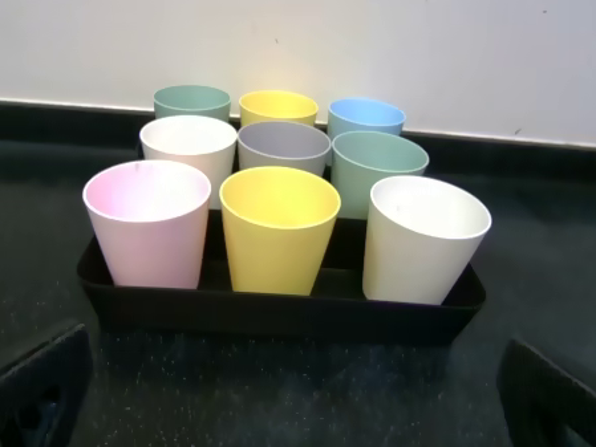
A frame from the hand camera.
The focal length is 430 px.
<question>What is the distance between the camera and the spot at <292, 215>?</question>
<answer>roughly 32.7 cm</answer>
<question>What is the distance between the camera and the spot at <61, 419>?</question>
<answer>roughly 8.5 cm</answer>
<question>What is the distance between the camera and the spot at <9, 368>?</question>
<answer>roughly 7.1 cm</answer>
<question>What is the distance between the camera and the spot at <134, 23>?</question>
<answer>roughly 48.5 cm</answer>
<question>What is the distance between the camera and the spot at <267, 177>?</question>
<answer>roughly 31.4 cm</answer>
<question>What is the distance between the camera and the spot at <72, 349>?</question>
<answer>roughly 8.7 cm</answer>
